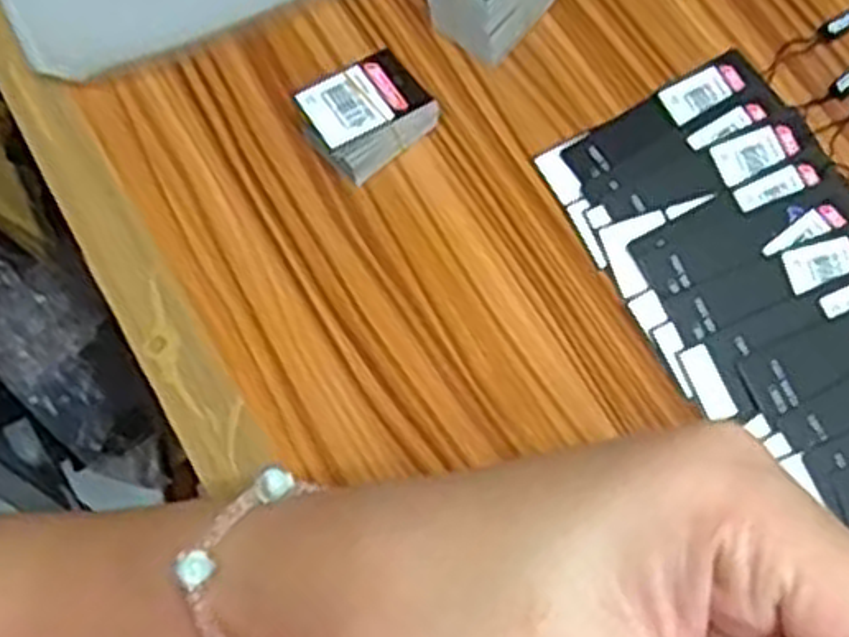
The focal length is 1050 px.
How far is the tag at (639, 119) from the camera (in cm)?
50.1
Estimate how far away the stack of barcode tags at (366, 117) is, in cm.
48.2
